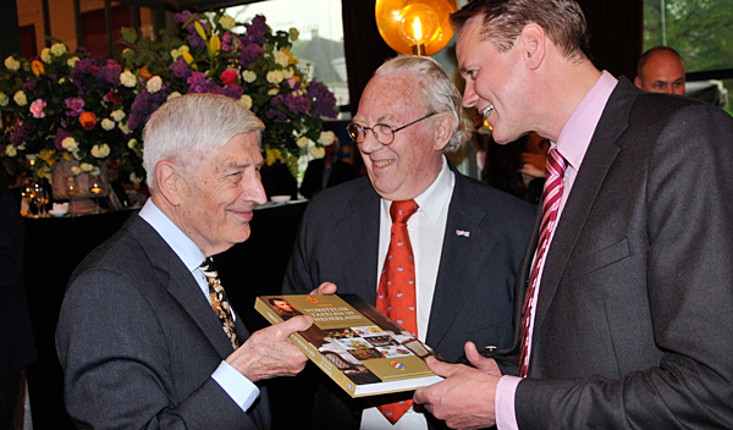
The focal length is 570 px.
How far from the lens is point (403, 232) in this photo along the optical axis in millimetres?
2023

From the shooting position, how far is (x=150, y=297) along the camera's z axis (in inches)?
57.2

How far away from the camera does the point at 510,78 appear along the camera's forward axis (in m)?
1.46

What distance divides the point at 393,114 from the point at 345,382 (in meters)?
1.05

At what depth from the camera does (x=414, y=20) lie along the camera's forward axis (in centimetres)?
342

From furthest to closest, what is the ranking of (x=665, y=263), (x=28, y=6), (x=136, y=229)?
(x=28, y=6) > (x=136, y=229) > (x=665, y=263)

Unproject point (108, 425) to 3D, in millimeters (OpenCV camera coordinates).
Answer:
(-593, 483, 1306)

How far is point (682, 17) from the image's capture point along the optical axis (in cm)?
709

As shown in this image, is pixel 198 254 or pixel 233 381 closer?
pixel 233 381

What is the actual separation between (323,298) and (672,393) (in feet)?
3.18

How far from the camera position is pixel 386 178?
6.69 feet

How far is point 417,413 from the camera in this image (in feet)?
6.02

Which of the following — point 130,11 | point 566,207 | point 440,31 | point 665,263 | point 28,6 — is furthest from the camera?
point 130,11

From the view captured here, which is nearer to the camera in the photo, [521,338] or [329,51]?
[521,338]

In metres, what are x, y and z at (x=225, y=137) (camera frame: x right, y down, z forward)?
(-0.40, -0.22, 1.63)

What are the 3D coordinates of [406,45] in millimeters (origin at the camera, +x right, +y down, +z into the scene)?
(260, -1108, 3727)

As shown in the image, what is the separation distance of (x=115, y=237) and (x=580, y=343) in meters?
1.24

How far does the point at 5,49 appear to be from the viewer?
8.14m

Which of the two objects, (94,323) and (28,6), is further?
(28,6)

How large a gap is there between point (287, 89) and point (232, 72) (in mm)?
406

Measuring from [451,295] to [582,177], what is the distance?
0.71 m

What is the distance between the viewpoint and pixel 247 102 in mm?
3393

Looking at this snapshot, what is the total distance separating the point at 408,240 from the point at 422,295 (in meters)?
0.20
